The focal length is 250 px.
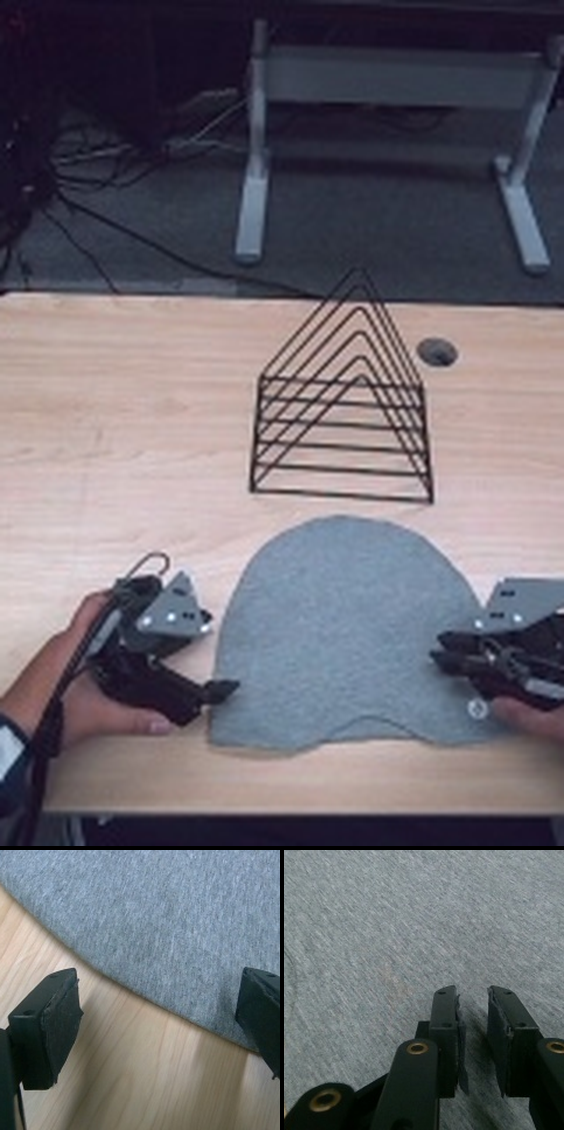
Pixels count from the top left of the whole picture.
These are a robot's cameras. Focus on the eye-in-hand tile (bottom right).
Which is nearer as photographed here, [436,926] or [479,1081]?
[479,1081]

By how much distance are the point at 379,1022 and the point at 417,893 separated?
72mm

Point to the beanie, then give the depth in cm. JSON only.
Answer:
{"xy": [438, 932], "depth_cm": 11.9}

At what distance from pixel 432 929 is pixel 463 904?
0.86 inches

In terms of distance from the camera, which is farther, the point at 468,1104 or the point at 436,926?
the point at 436,926

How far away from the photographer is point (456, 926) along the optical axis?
0.392 ft

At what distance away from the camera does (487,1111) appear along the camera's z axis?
82mm

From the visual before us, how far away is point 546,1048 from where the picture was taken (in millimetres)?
61

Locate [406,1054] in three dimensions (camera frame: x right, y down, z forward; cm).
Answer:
(-0.4, 1.6, 6.3)

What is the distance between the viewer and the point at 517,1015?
0.237 feet

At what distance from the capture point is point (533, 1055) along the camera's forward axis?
6.6 centimetres

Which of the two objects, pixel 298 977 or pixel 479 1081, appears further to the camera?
pixel 298 977

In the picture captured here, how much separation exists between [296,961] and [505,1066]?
0.322ft

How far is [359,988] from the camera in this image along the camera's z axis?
0.11 meters

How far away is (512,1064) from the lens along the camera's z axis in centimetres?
6.8

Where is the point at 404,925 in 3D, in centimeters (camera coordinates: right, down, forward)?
(-0.9, -3.1, 12.5)

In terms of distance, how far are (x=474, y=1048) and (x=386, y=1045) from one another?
3.3 cm

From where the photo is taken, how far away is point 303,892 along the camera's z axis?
141 millimetres
